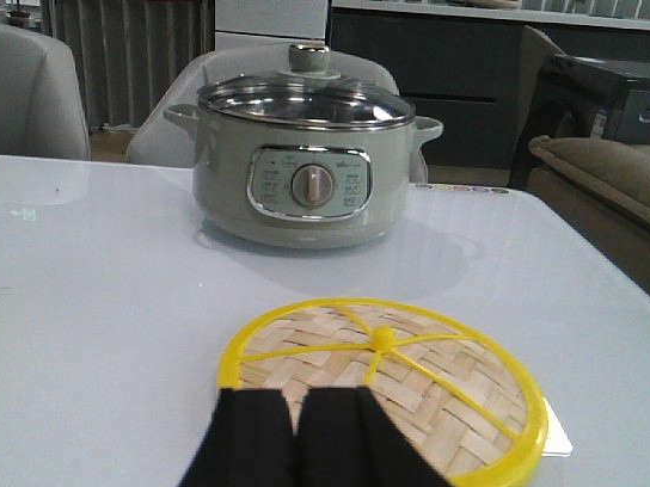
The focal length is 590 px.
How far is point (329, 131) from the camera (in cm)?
55.6
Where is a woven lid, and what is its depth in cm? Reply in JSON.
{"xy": [461, 399], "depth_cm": 37.0}
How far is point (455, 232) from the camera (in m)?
0.72
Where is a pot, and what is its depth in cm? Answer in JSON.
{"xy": [307, 149], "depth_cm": 55.6}
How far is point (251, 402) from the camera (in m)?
0.11
